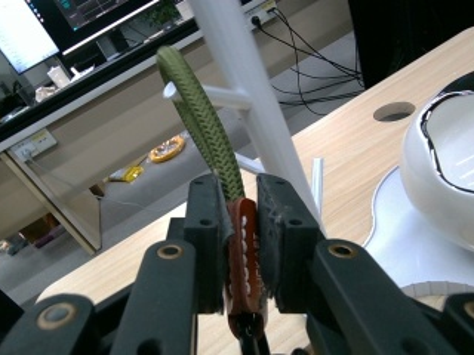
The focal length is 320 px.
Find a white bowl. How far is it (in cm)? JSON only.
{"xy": [465, 144], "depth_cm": 24.5}
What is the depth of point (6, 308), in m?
1.072
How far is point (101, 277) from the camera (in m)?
0.416
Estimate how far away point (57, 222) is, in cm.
204.4
